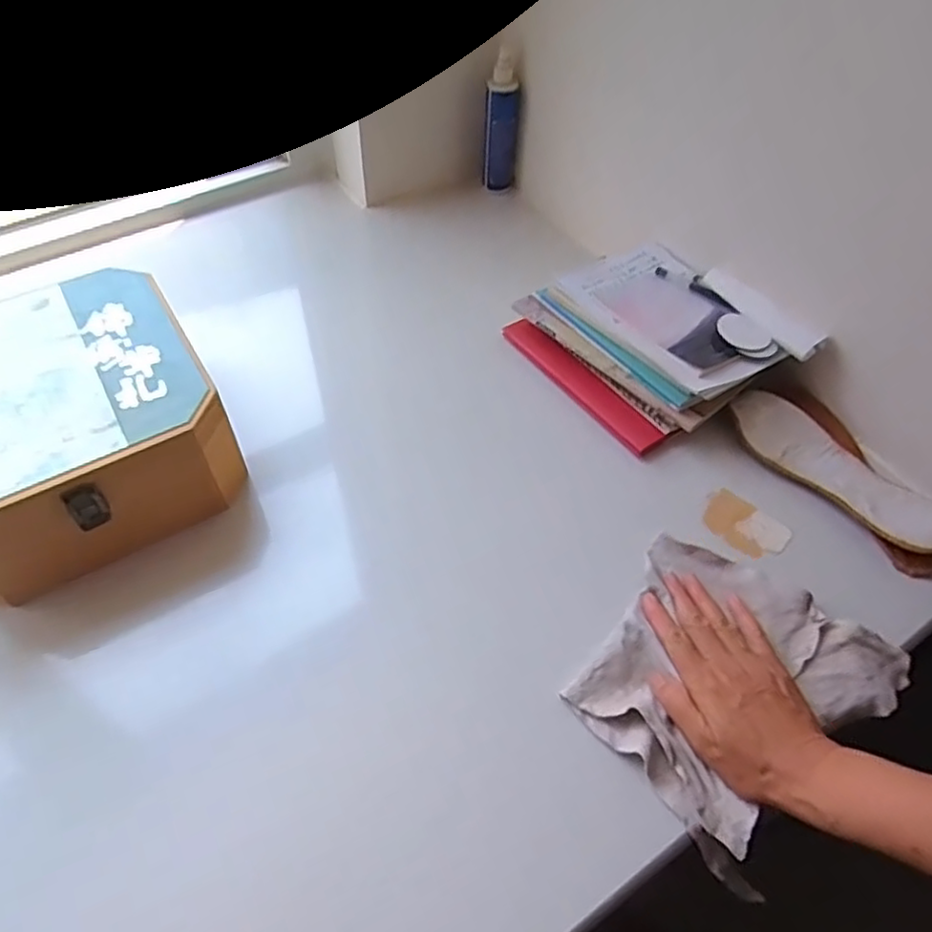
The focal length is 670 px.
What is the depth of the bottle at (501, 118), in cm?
84.8
